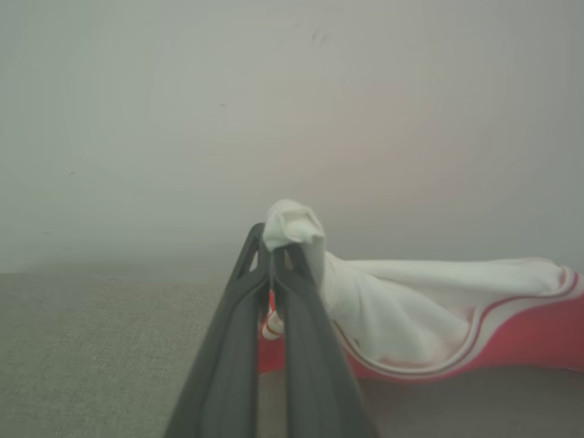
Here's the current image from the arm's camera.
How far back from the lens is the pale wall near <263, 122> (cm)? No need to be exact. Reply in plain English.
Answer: The camera sees the pale wall near <263, 122> at a depth of 41cm.
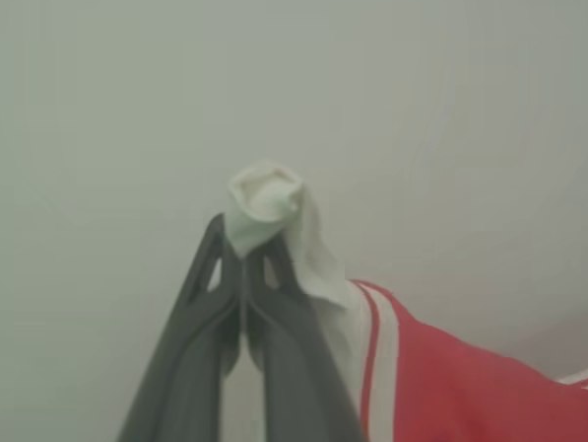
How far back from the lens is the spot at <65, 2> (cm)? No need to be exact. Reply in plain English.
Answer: The camera sees the spot at <65, 2> at a depth of 25cm.
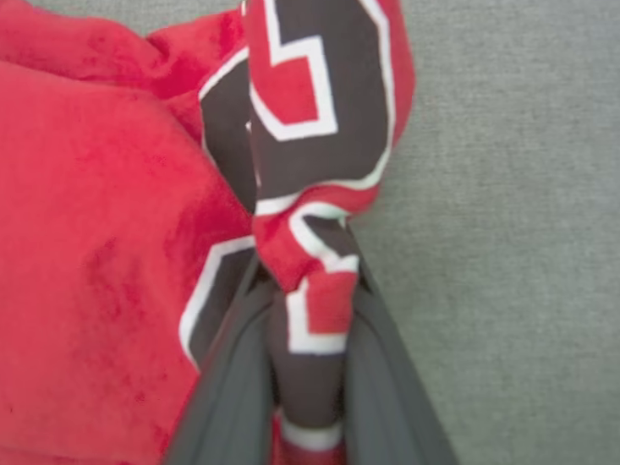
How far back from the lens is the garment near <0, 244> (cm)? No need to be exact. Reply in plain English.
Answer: The camera sees the garment near <0, 244> at a depth of 11cm.
